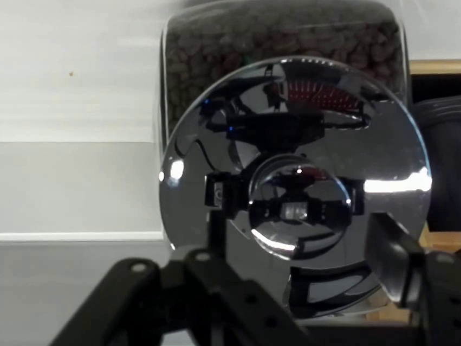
What's the actual width across the shiny round chrome lid at pixel (x=299, y=126), in inches?

Roughly 5 inches.

Find the distance between the shiny round chrome lid at pixel (x=299, y=126) and the camera. Measure in inches.

7 inches or so.

